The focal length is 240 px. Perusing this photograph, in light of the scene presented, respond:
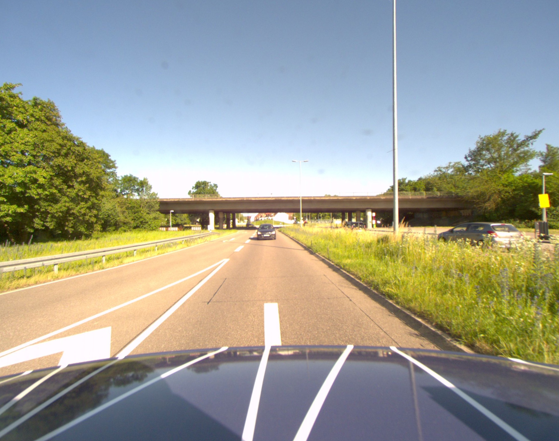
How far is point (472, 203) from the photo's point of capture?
5165 centimetres

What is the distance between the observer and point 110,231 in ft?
119

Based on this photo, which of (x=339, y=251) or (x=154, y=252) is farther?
(x=154, y=252)

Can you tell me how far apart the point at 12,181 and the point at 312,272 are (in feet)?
56.1

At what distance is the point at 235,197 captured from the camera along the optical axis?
168 ft

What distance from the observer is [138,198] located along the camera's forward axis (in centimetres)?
4443

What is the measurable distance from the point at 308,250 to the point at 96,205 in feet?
57.1

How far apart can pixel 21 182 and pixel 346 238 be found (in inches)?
723

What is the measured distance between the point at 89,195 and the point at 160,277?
14889 mm

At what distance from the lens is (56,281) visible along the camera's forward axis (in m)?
7.64

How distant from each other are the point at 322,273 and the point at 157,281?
17.3ft

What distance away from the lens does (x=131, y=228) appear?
4062 cm

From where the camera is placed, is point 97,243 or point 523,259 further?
point 97,243

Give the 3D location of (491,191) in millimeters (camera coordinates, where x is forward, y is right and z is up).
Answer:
(40516, 33602, 4537)

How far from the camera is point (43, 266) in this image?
7654 mm

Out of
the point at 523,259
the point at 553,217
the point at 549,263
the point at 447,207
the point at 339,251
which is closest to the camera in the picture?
the point at 549,263

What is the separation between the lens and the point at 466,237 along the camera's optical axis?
1333 cm

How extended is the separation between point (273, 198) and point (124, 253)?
40.0 metres

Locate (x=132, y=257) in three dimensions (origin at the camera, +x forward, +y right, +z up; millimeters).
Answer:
(11263, -7056, -1783)

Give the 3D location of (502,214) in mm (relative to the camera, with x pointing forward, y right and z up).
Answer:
(42681, 37208, 910)

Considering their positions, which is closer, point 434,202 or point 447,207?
point 434,202

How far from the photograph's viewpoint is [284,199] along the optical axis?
49.9 m

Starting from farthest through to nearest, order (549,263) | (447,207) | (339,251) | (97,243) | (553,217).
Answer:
1. (447,207)
2. (553,217)
3. (97,243)
4. (339,251)
5. (549,263)
